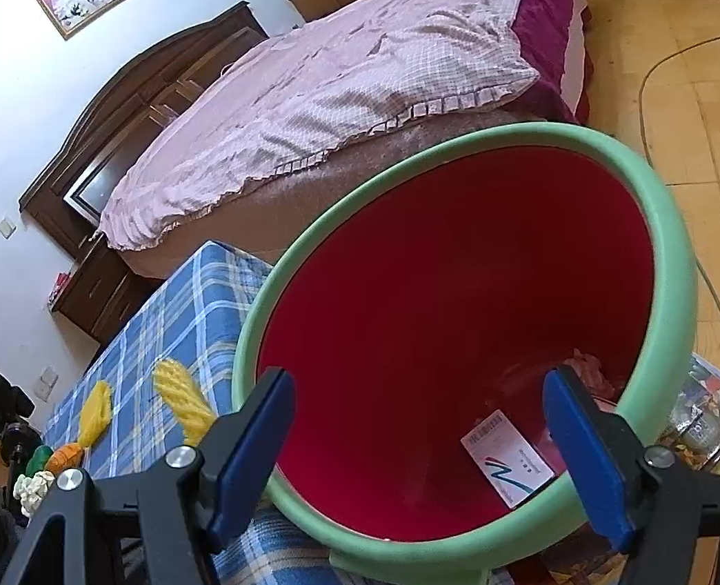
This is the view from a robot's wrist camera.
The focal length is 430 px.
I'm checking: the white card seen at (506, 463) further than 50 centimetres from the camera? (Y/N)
N.

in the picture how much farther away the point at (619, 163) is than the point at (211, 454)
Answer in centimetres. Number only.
6.6

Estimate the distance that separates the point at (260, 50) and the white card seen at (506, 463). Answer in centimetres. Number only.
281.1

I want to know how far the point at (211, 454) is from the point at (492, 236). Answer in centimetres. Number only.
25.6

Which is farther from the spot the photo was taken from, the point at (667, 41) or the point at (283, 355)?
point at (667, 41)

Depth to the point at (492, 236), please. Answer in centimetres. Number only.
29.2

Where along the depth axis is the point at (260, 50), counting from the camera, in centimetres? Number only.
240.0

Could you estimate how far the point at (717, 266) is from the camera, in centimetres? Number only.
60.4

